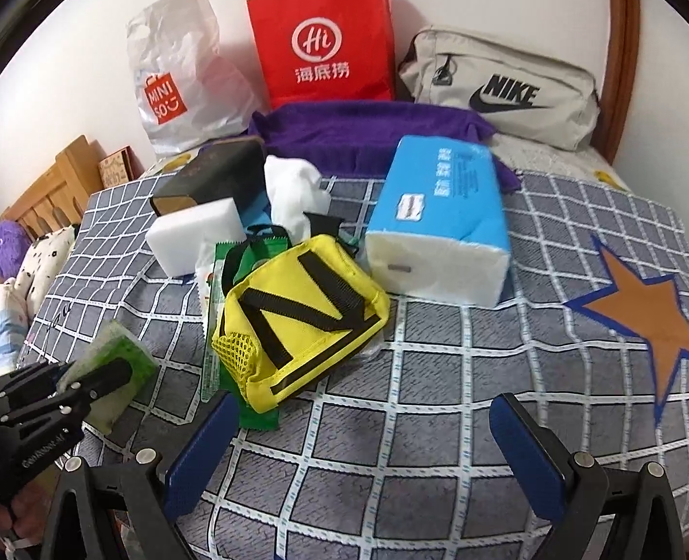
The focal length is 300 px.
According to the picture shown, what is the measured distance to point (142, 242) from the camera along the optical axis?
29.6 cm

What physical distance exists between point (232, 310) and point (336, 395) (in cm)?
7.9

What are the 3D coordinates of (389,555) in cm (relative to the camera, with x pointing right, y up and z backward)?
(1.9, -12.9, -9.5)

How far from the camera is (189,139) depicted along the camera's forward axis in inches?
19.02

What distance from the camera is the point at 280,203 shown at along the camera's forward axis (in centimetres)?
21.4

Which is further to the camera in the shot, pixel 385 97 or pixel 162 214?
pixel 385 97

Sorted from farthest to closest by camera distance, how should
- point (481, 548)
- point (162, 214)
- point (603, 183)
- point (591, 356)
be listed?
1. point (603, 183)
2. point (162, 214)
3. point (591, 356)
4. point (481, 548)

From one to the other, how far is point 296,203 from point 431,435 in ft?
0.573

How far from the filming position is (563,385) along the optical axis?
0.128 metres

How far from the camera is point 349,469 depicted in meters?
0.134

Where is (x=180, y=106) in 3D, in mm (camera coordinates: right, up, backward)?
(-295, 316, -410)

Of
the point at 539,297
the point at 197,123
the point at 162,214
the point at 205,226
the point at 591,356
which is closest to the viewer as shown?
the point at 591,356

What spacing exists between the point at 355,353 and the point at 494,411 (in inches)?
3.69

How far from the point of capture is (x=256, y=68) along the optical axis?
18.93 inches

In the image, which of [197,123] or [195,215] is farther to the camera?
[197,123]

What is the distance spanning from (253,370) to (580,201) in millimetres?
363

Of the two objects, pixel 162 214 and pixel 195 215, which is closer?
pixel 195 215

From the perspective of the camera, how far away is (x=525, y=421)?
0.073 m

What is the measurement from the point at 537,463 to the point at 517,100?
1.638 ft

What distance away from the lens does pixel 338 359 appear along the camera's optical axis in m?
0.165

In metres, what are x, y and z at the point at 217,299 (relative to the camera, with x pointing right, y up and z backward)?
(-0.087, -0.012, -0.192)

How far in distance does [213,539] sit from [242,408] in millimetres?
86

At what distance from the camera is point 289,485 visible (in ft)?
0.427
